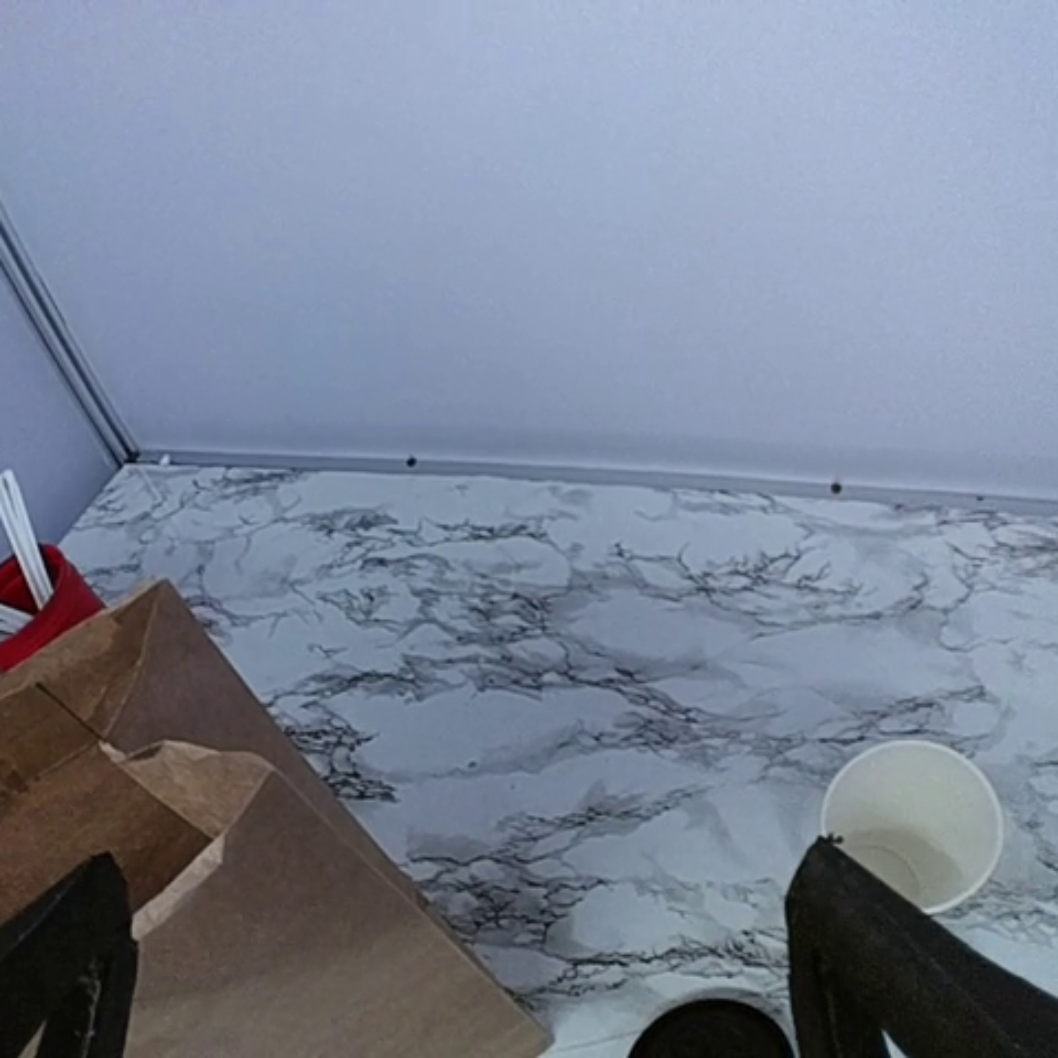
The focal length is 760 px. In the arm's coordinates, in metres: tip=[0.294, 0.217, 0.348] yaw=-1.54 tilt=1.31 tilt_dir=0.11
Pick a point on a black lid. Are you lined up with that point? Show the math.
Black lid: pixel (708, 1026)
Where the gripper would land if it went straight down: below the image
Offset right in the image: about 0.046 m
Offset up in the image: about 0.028 m
Image right, in the arm's axes = (cos(yaw), sin(yaw)) = (cos(-1.54), sin(-1.54)) = (0.031, -1.000)
Image up, in the arm's axes = (-sin(yaw), cos(yaw)) = (1.000, 0.031)
Move = offset right * image right + offset up * image up = 0.046 * (0.031, -1.000) + 0.028 * (1.000, 0.031) = (0.029, -0.045) m
New position = tip + move = (0.294, 0.217) + (0.029, -0.045) = (0.323, 0.172) m
Distance to move = sqrt(0.029^2 + (-0.045)^2) = 0.054 m
Lined up (within 0.02 m)? 0.054 >= 0.02, so no
